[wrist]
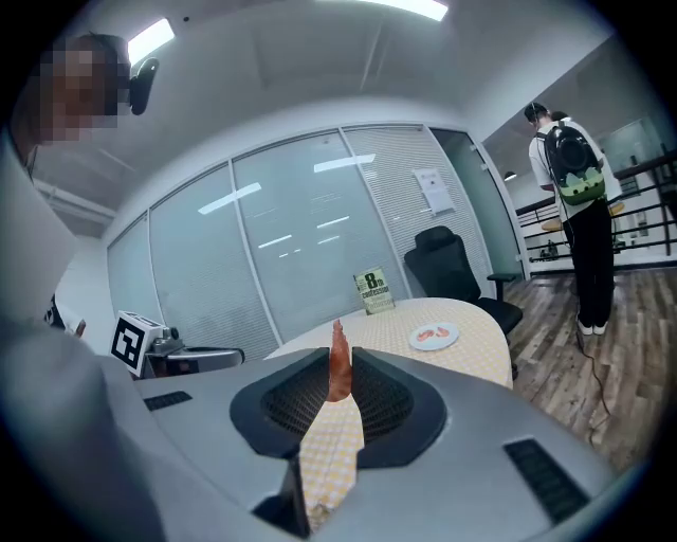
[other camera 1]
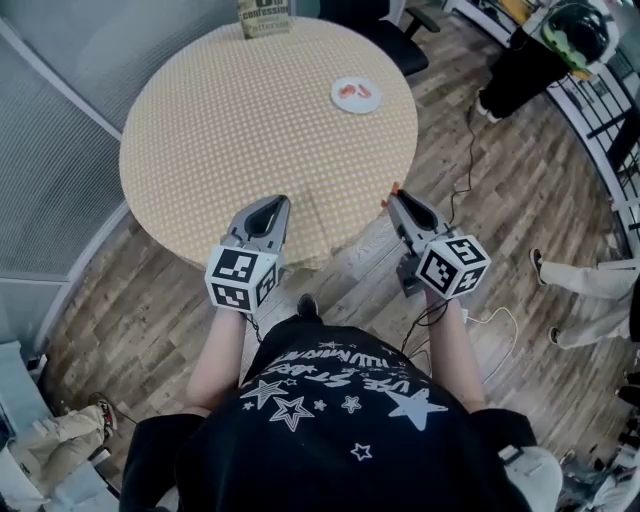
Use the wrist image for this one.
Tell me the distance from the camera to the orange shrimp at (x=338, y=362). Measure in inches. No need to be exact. ~4 inches
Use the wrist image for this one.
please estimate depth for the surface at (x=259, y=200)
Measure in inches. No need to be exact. ~46 inches
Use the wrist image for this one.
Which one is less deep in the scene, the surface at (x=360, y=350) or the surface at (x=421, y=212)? The surface at (x=360, y=350)
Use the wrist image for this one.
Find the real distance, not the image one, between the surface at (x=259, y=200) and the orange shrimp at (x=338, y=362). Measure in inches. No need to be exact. ~55 inches
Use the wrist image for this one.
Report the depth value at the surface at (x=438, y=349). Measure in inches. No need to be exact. ~15 inches
